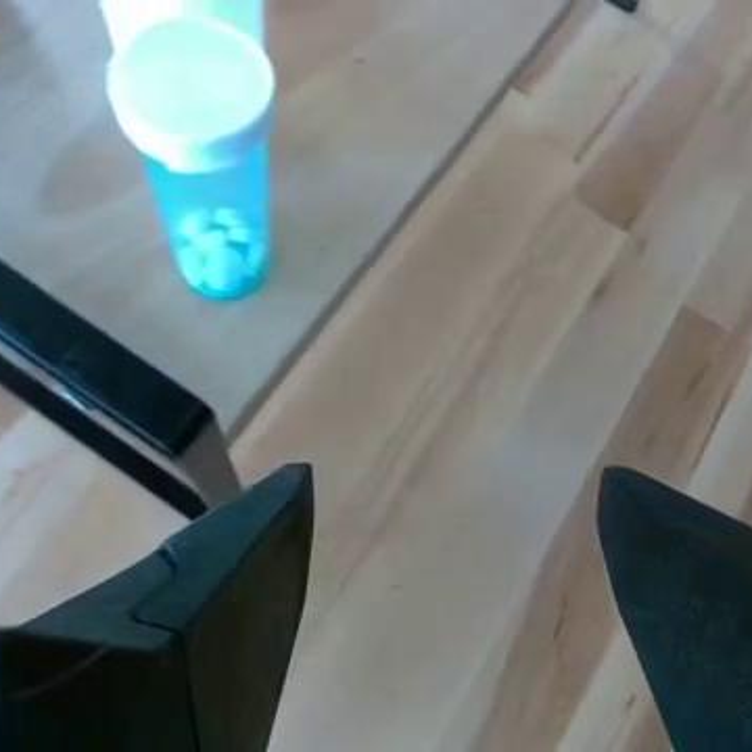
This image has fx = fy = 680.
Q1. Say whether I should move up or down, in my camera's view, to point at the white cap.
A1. Up

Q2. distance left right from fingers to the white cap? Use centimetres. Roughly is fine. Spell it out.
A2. Left five centimetres

